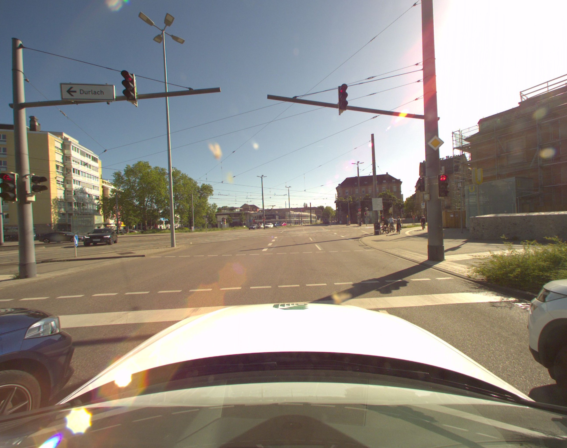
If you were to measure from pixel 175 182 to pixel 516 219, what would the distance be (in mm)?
71982

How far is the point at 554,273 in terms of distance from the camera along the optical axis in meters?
4.49

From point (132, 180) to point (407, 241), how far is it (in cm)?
6725

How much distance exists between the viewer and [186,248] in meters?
14.3

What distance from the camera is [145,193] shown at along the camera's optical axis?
2262 inches

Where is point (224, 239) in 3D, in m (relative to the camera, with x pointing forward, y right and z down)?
(20.76, -6.17, 1.66)

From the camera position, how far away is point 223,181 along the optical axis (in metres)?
20.2

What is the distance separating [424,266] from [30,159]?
13.2 meters

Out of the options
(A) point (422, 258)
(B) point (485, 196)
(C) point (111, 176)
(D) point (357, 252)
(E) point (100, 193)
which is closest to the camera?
(A) point (422, 258)

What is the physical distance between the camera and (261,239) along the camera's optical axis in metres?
20.2

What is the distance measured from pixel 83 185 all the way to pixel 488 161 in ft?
269

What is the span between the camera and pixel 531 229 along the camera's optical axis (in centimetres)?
1075

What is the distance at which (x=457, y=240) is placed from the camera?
41.2 feet

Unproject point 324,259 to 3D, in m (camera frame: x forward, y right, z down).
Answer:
(8.94, 1.58, 1.52)

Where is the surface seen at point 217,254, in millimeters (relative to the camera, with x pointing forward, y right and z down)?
(11230, -3685, 1631)

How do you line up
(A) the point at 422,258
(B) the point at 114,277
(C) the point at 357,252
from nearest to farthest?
(B) the point at 114,277
(A) the point at 422,258
(C) the point at 357,252

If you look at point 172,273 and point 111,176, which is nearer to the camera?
point 172,273

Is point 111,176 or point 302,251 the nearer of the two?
point 302,251

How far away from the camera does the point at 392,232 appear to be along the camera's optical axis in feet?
73.7

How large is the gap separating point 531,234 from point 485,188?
9875 mm

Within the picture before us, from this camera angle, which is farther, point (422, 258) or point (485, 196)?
point (485, 196)

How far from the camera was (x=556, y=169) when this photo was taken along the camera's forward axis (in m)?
20.7

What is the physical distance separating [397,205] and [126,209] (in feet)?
271
